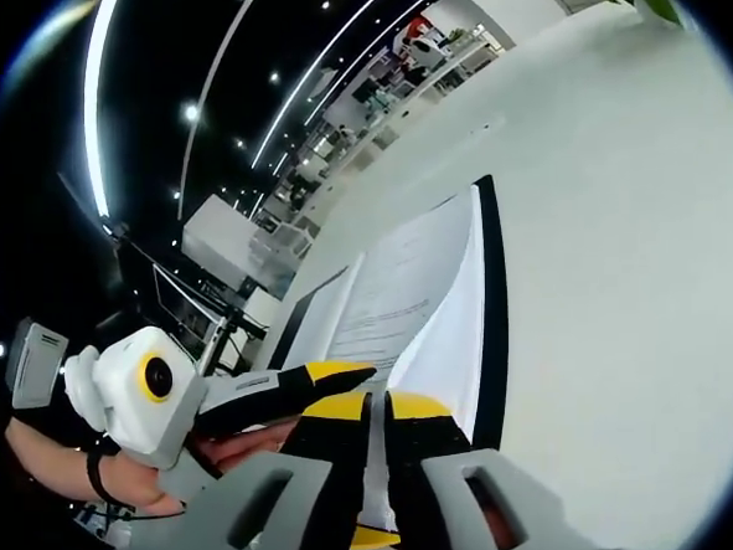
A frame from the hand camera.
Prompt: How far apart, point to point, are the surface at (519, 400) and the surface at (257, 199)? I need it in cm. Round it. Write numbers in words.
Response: Five hundred forty-eight centimetres.

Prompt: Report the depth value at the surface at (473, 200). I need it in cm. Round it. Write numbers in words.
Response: Twenty-four centimetres.

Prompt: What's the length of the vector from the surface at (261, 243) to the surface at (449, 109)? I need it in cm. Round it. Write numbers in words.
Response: Three hundred sixty-eight centimetres.

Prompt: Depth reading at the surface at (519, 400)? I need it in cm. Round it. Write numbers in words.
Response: Eleven centimetres.

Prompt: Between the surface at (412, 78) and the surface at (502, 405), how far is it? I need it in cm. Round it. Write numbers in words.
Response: Four hundred ninety-one centimetres.

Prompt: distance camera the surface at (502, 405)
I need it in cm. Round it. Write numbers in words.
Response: Eleven centimetres.

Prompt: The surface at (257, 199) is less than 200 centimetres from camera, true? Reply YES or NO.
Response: NO.

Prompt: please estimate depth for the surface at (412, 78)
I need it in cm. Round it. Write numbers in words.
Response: Three hundred fifty-four centimetres.

